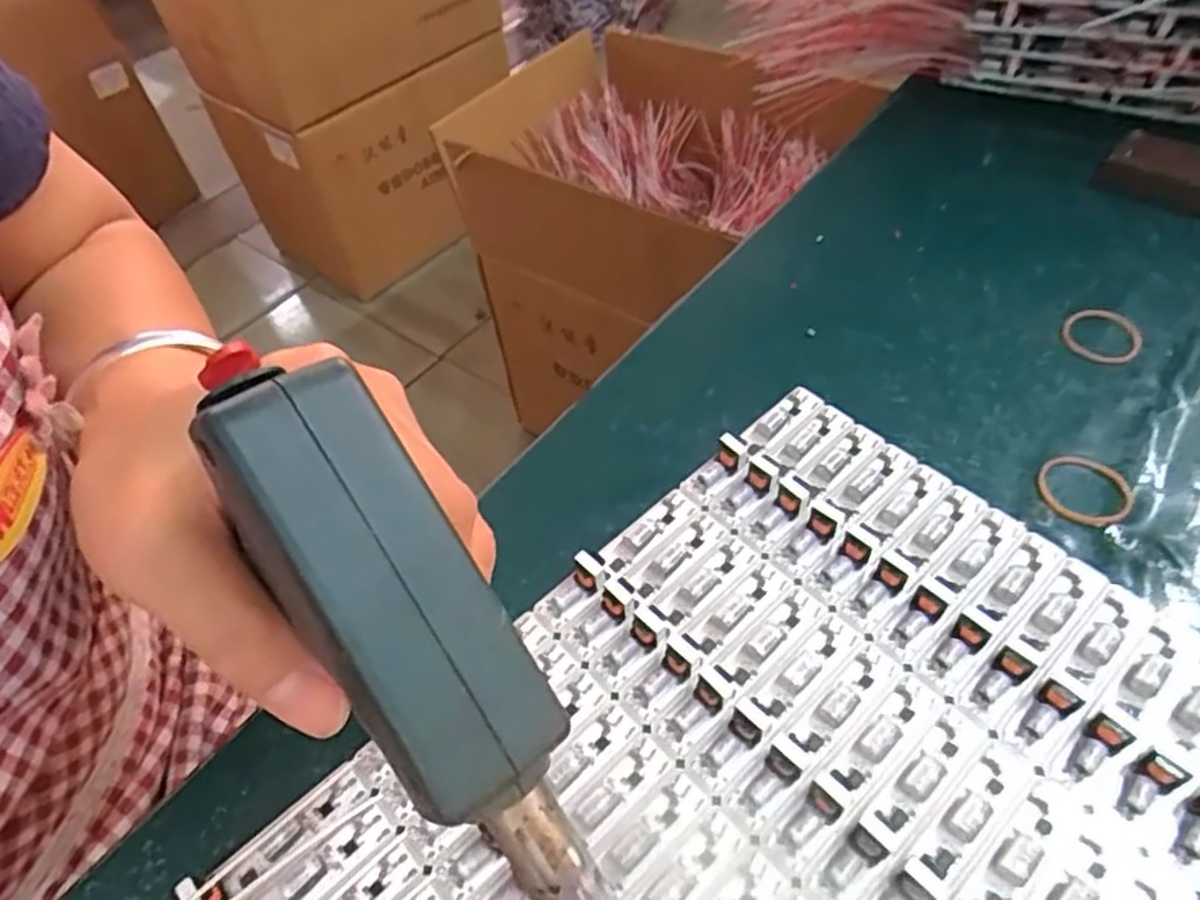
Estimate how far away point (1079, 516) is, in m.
0.286
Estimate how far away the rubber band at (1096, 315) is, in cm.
33.7
